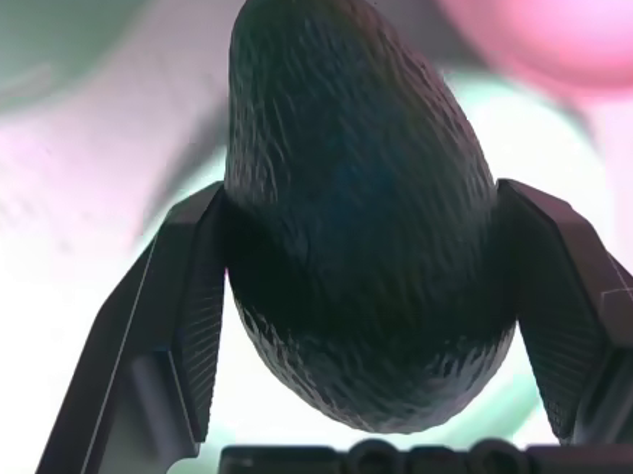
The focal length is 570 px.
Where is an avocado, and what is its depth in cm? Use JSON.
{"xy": [375, 299], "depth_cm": 9.2}
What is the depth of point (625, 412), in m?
0.081
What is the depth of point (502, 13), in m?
0.173
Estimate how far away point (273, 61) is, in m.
0.100
